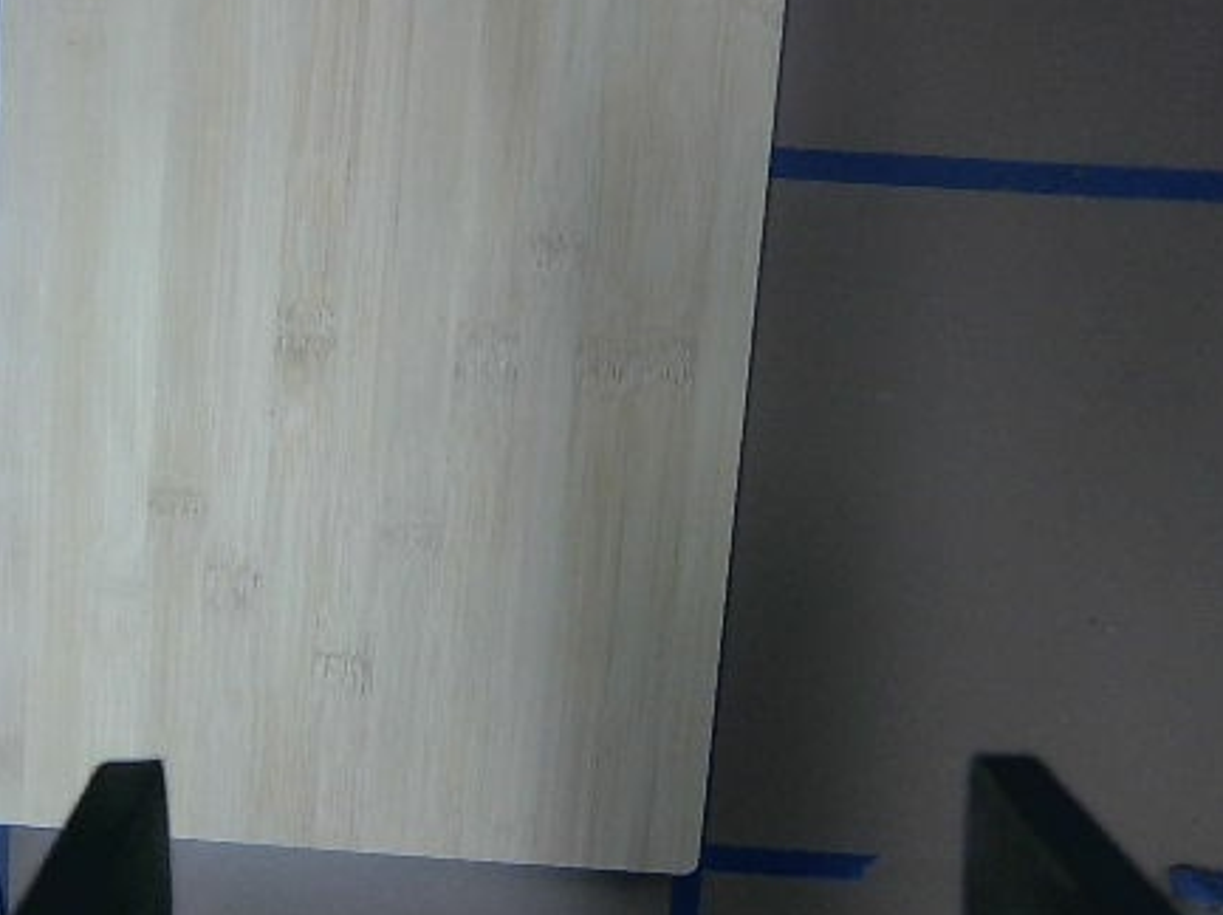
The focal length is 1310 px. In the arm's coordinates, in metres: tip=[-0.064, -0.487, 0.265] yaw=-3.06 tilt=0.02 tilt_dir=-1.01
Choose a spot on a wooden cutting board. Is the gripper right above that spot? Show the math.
Wooden cutting board: at (385, 131)
Where the gripper would land: (507, 423)
Error right in the image ≈ -0.038 m
Error up in the image ≈ 0.093 m
Image right, in the arm's axes = (cos(yaw), sin(yaw)) = (cos(-3.06), sin(-3.06)) = (-0.997, -0.082)
Image up, in the arm's axes = (-sin(yaw), cos(yaw)) = (0.082, -0.997)
Move = error right × image right + error up × image up = -0.038 × (-0.997, -0.082) + 0.093 × (0.082, -0.997) = (0.046, -0.090) m
New position = tip + move = (-0.064, -0.487) + (0.046, -0.090) = (-0.018, -0.577) m
Distance to move = √(0.046² + (-0.090)²) = 0.101 m
Lined up (within 0.02 m)? 0.101 ≥ 0.02, so no
